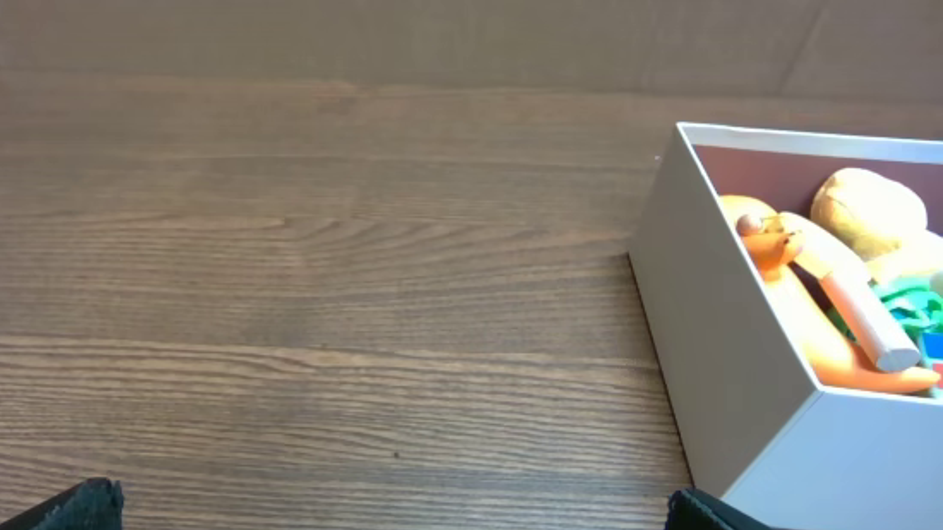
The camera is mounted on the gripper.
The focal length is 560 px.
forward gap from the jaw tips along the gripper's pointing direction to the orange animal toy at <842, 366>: 131 millimeters.
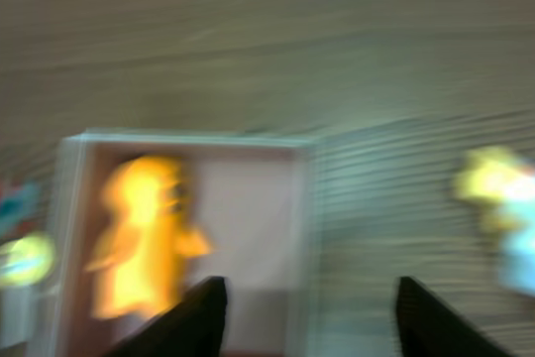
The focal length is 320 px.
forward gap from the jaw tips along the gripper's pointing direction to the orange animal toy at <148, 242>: 155 millimeters.
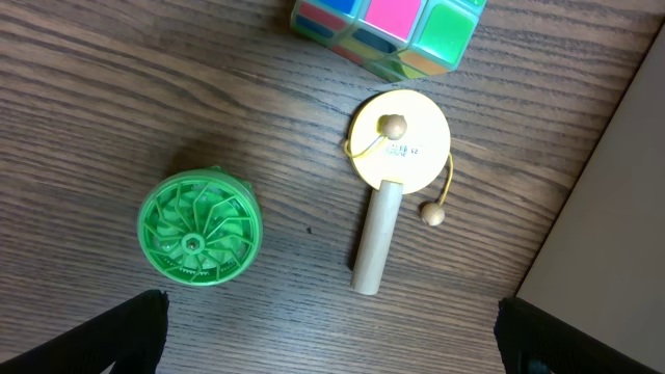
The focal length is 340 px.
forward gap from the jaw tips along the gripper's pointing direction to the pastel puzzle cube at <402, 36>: 43 millimeters.
